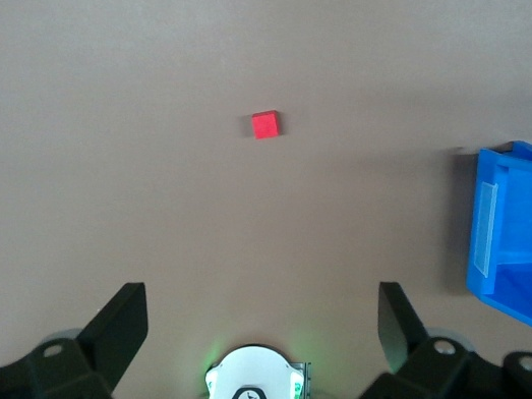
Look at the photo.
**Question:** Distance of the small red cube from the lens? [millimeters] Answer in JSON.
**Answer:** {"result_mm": 591}

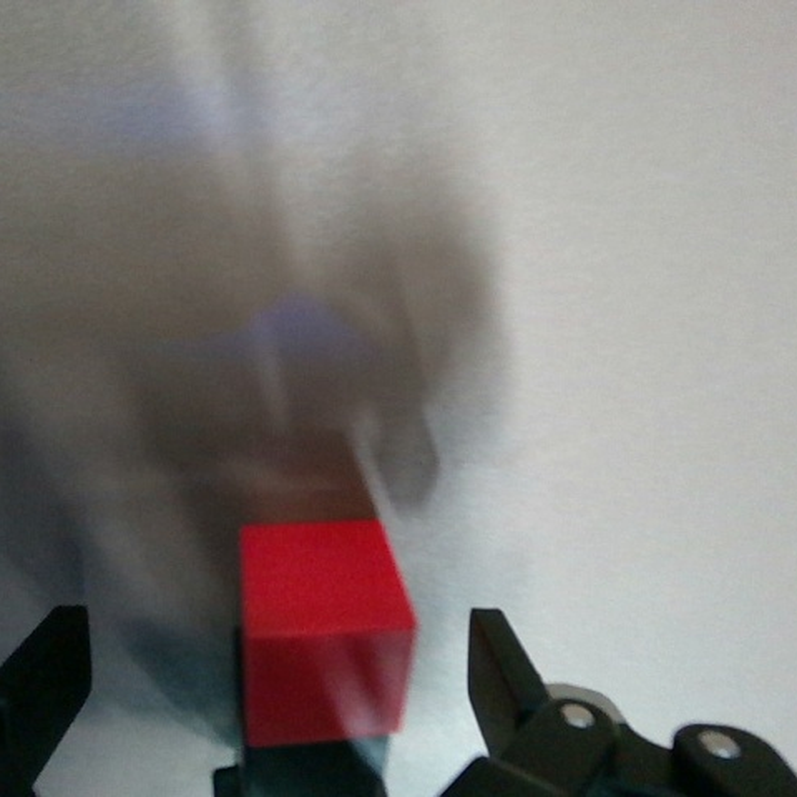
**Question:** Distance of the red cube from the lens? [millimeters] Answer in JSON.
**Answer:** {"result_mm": 125}

